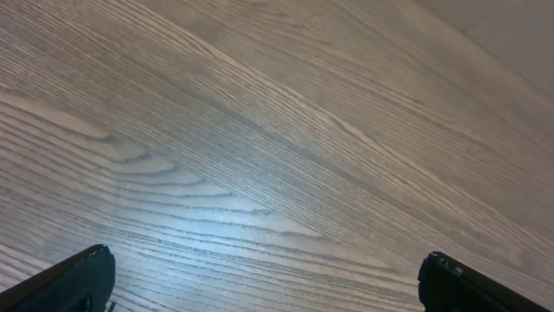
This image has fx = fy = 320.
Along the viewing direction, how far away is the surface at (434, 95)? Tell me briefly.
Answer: In this image, the depth of the surface at (434, 95) is roughly 0.564 meters.
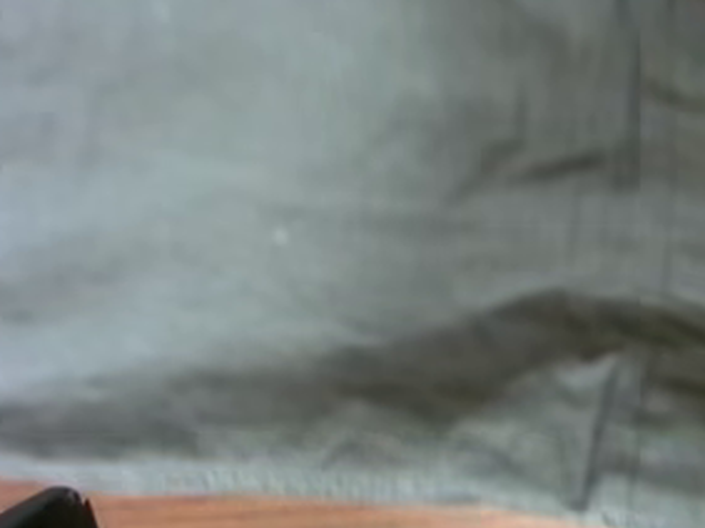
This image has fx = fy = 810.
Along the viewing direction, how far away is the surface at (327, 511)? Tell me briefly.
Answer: In this image, the depth of the surface at (327, 511) is roughly 0.280 meters.
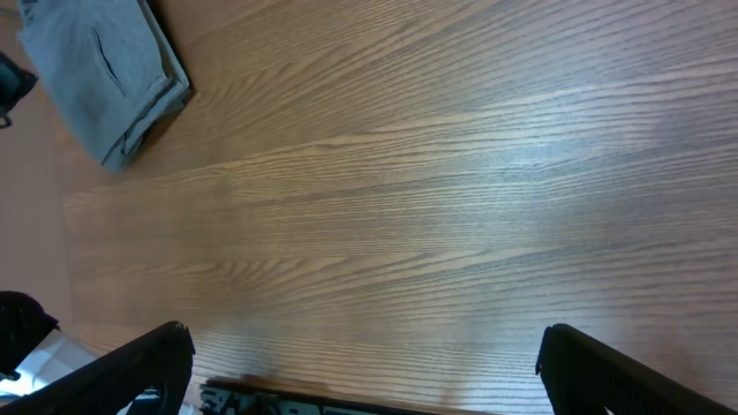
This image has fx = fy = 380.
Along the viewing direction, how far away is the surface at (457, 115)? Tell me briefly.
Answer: In this image, the depth of the surface at (457, 115) is roughly 0.435 meters.
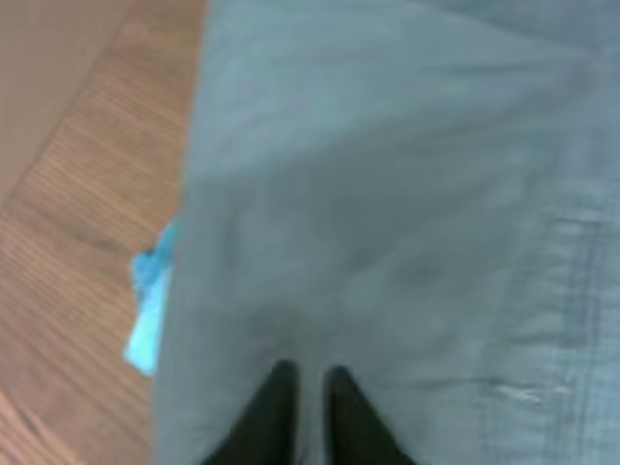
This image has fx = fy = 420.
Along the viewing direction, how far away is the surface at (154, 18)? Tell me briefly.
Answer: In this image, the depth of the surface at (154, 18) is roughly 0.319 meters.
